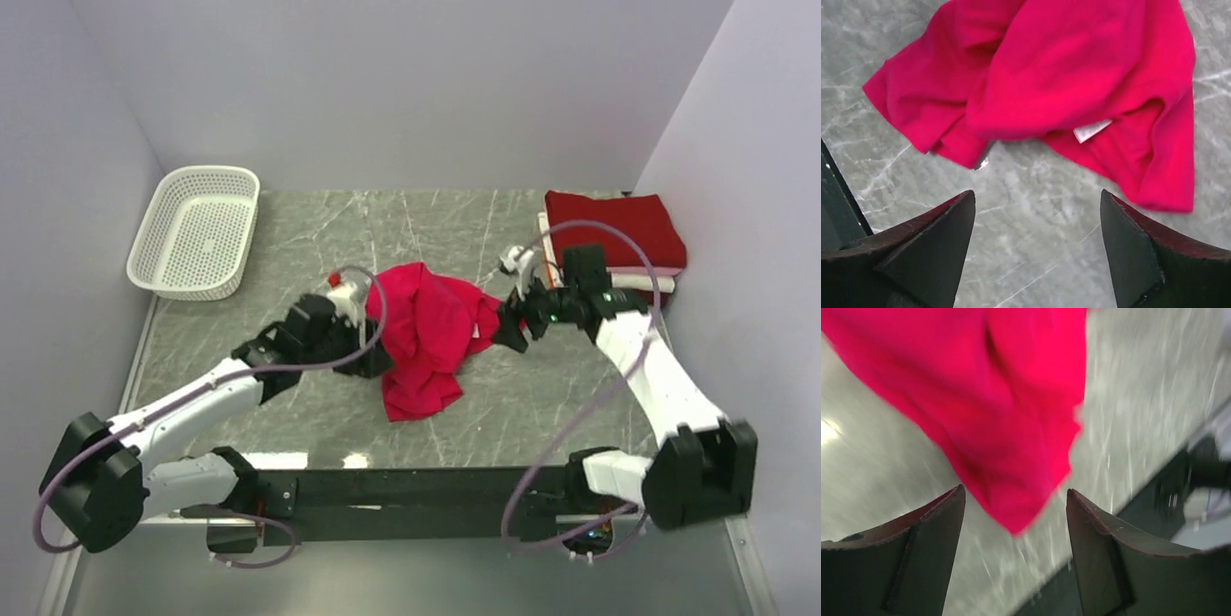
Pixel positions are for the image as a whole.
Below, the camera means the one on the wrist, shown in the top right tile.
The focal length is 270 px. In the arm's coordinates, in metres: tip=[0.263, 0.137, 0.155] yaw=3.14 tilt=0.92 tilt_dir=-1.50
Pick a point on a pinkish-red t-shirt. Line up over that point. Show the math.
Pinkish-red t-shirt: at (1061, 69)
Spot straight below the gripper: (1055, 186)
Error right in the image ≈ 0.010 m
Error up in the image ≈ 0.104 m
Image right, in the arm's axes = (cos(yaw), sin(yaw)) = (cos(3.14), sin(3.14)) = (-1.000, 0.002)
Image up, in the arm's axes = (-sin(yaw), cos(yaw)) = (-0.002, -1.000)
Move = error right · image right + error up · image up = 0.010 · (-1.000, 0.002) + 0.104 · (-0.002, -1.000) = (-0.010, -0.104) m
New position = tip + move = (0.263, 0.137) + (-0.010, -0.104) = (0.253, 0.033) m
Length of the move = √((-0.010)² + (-0.104)²) = 0.104 m
Lined up to begin with (within 0.02 m)? 0.104 ≥ 0.02, so no
